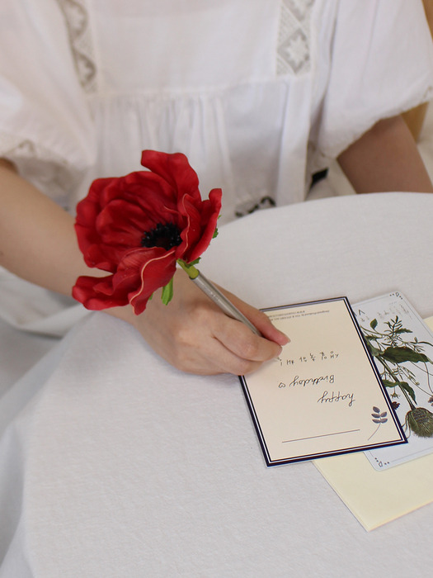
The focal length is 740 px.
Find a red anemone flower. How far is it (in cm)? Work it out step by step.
Pixel: (142, 229)
Endpoints: (82, 302), (191, 168)
Span in the image = sqrt((191 - 82)^2 + (302 - 168)^2) = 173 px
Actual span ≈ 12.6 cm
Depth = focal length * actual span / span in the image = 740 * 12.6 / 173 = 53.9 cm
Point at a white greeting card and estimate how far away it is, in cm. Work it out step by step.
Pixel: (320, 388)
Endpoints: (312, 302), (327, 454)
Span in the image = sqrt((327 - 312)^2 + (454 - 302)^2) = 153 px
Actual span ≈ 12.9 cm
Depth = focal length * actual span / span in the image = 740 * 12.9 / 153 = 62.4 cm
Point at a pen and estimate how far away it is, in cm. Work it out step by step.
Pixel: (218, 296)
Endpoints: (178, 262), (260, 334)
Span in the image = sqrt((260 - 178)^2 + (334 - 262)^2) = 109 px
Actual span ≈ 8.3 cm
Depth = focal length * actual span / span in the image = 740 * 8.3 / 109 = 56.3 cm
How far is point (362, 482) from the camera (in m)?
0.573
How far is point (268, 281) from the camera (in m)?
0.720
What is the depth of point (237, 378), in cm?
64.7
